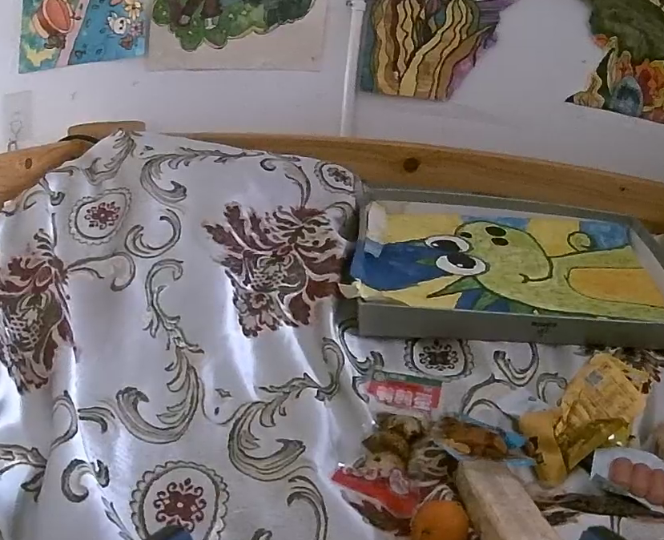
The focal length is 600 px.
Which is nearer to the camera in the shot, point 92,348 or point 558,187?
point 92,348

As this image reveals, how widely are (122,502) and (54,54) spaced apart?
0.76m

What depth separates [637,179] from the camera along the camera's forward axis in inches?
27.42

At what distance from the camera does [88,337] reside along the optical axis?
425 millimetres

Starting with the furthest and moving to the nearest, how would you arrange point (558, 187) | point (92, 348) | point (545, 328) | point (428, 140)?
point (428, 140)
point (558, 187)
point (545, 328)
point (92, 348)

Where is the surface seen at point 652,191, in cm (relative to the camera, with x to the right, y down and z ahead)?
(40.8, -11.7, 68.8)

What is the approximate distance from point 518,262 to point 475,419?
9.43 inches

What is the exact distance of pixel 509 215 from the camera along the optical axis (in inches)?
27.56

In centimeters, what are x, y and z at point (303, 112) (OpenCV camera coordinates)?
(-4.0, -21.6, 79.2)

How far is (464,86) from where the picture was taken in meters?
0.76

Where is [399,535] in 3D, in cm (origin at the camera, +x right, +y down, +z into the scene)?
(4.0, 16.2, 33.7)

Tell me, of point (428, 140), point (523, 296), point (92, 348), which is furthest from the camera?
point (428, 140)

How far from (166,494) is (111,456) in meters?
0.04

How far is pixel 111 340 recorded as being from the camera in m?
0.43

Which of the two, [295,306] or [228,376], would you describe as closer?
[228,376]

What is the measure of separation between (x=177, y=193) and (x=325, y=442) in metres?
0.29

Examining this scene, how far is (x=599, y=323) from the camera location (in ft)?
1.58

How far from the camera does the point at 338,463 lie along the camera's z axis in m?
0.38

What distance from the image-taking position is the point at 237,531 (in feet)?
1.05

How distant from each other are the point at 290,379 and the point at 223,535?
15.9 centimetres

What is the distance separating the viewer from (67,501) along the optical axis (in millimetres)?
262

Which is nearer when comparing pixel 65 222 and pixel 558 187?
pixel 65 222

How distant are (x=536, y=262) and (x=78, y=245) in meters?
0.47
